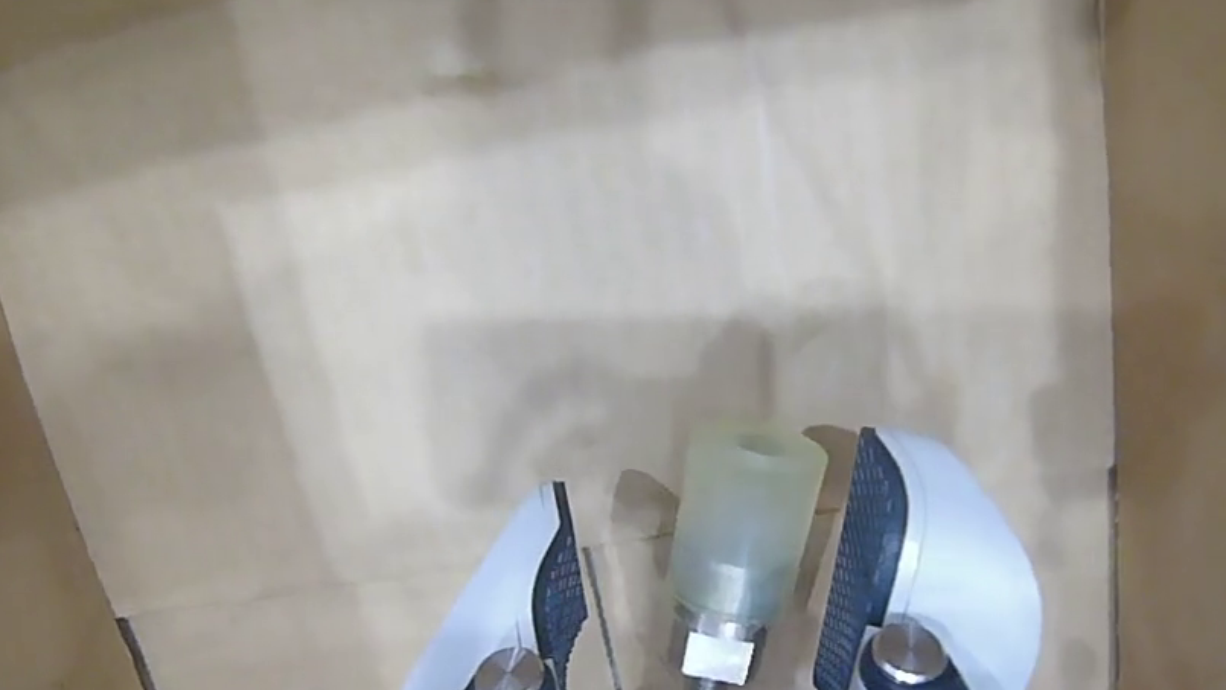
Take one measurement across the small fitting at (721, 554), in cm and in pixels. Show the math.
Actual size ≈ 2.4 cm
Edges: (674, 542), (797, 574)
Size in the image = √((797 − 674)² + (574 − 542)²) = 127 px
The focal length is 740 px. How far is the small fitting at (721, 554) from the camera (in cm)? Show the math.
Depth = focal length × actual size ÷ size in the image = 740 × 2.4 ÷ 127 = 14.0 cm
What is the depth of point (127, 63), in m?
0.133
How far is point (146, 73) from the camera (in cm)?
13.3
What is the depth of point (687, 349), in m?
0.150
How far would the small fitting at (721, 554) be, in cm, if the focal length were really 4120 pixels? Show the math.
Depth = focal length × actual size ÷ size in the image = 4120 × 2.4 ÷ 127 = 77.9 cm
